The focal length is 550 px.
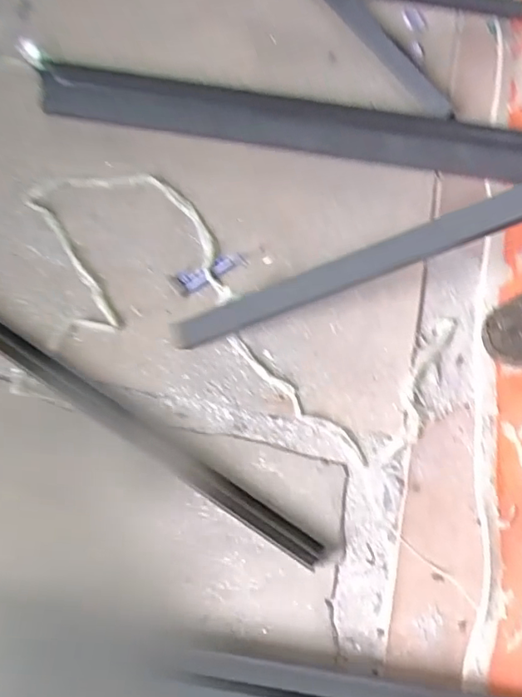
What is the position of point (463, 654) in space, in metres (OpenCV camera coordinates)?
(0.235, 0.354, 0.643)

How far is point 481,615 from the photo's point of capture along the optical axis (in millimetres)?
631

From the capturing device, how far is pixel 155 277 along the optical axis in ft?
2.40

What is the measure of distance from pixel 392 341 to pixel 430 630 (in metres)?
0.35

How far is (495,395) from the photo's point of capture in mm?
712

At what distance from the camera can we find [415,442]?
70.5 centimetres

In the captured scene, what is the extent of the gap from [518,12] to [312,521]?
2.555 ft

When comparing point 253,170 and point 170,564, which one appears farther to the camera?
point 253,170

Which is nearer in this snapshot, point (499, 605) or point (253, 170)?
point (499, 605)

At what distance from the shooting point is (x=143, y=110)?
2.492 feet

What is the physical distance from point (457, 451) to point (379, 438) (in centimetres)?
9.9

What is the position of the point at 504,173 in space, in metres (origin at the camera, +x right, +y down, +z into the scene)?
(0.337, -0.242, 0.761)

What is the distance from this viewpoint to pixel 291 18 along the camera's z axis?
31.06 inches

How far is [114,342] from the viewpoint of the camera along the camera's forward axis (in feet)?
2.34

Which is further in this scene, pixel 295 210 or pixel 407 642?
pixel 295 210

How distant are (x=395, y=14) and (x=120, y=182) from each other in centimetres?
46.8

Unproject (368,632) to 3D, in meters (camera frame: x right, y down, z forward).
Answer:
(0.127, 0.334, 0.653)

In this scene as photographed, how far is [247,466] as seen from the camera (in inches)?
27.25

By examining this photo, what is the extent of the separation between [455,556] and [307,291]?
369mm

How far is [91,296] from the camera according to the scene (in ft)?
2.38

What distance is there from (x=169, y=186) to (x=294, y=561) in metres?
0.52
